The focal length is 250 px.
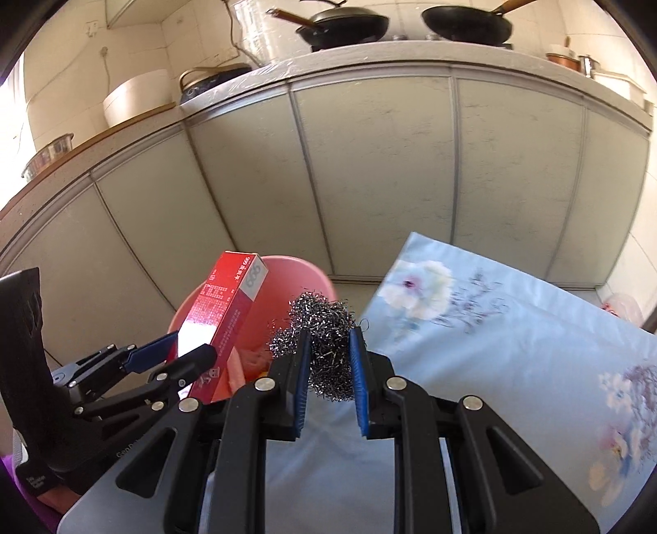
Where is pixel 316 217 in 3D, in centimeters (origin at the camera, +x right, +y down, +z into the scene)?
(-3.8, -16.3, 76.9)

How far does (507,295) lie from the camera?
226 mm

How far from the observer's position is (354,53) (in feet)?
1.335

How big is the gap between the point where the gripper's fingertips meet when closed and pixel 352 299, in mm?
777

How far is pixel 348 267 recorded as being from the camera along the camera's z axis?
876mm

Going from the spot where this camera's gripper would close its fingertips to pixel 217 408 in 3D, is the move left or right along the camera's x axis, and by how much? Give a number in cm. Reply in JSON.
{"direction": "left", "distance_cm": 3.9}

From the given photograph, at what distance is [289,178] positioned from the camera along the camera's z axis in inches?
27.37

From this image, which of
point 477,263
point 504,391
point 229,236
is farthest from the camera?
point 229,236

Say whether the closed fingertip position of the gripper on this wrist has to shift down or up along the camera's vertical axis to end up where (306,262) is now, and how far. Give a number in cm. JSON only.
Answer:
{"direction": "up", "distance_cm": 4.7}

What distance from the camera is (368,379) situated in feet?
0.262

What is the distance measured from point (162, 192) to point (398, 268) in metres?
0.679

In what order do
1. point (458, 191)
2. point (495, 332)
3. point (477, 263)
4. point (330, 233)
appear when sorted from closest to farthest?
point (495, 332)
point (477, 263)
point (458, 191)
point (330, 233)

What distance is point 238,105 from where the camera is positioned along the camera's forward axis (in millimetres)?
561

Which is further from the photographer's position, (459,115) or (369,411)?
(459,115)

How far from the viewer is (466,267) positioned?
0.872ft

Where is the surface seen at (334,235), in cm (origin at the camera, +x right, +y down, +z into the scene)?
(1.5, -11.0, 80.0)

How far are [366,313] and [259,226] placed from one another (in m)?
0.688

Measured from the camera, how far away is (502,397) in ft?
0.525

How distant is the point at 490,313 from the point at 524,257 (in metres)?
0.635

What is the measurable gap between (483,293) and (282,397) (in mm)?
245

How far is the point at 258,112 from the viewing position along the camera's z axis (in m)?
0.571

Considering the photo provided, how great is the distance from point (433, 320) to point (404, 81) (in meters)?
0.524

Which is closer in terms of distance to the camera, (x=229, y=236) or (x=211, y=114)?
(x=211, y=114)

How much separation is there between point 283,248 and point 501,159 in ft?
2.466

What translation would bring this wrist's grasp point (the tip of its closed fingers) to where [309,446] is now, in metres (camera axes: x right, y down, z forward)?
(-0.016, 0.102, 0.035)

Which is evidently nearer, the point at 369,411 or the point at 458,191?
the point at 369,411

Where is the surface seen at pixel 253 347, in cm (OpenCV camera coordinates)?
(-13.2, 13.4, 41.6)
